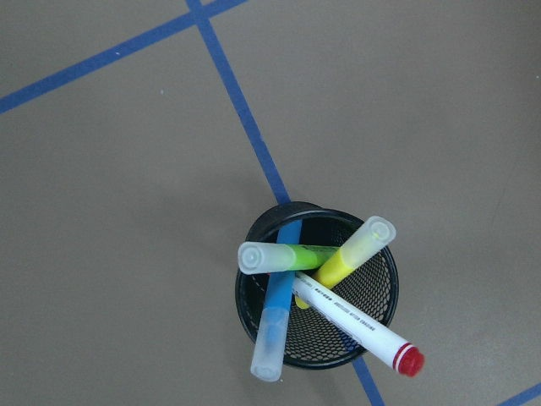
Q1. Does the yellow pen located at (376, 233) stretch wider than 3.6 cm? Answer yes or no.
A1. No

Q2. What's the distance to the blue pen located at (267, 361) from the camera position? Tell me briefly.
A2. Somewhere near 19.4 cm.

Q3. Distance of the blue pen located at (267, 361) relative to the yellow pen located at (376, 233)? Tell me briefly.
A3. Best guess: 8.5 cm.

